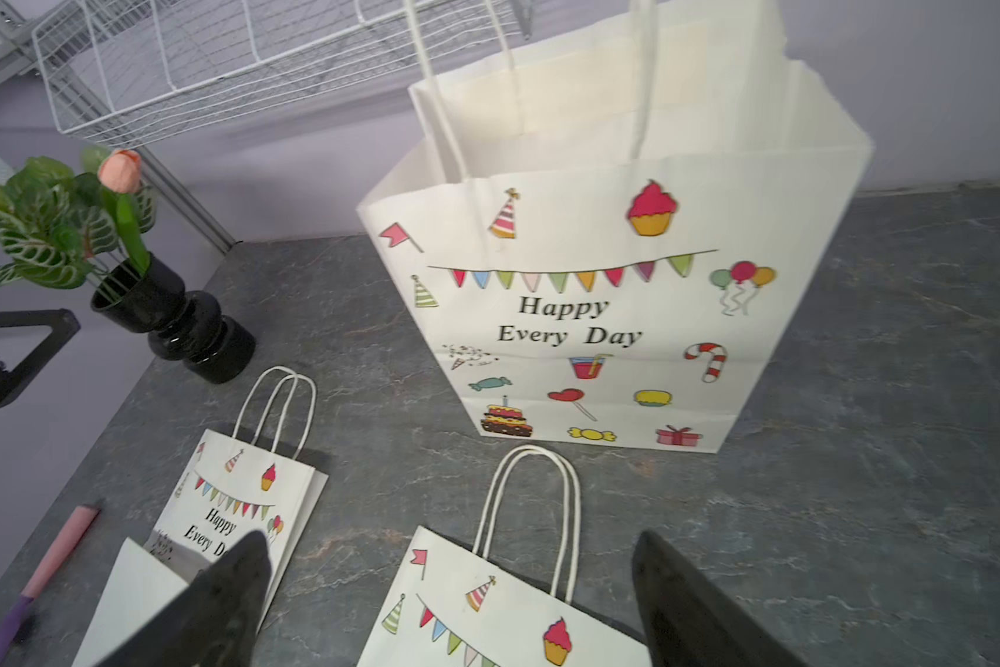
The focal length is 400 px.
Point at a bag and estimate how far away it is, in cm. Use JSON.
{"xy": [602, 223], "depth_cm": 18.3}
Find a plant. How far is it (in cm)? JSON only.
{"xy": [50, 214], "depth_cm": 41.2}
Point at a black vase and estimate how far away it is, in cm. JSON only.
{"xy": [183, 323], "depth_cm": 53.2}
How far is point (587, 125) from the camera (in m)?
0.27
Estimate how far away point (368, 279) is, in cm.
61.6
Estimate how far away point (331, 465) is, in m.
0.46
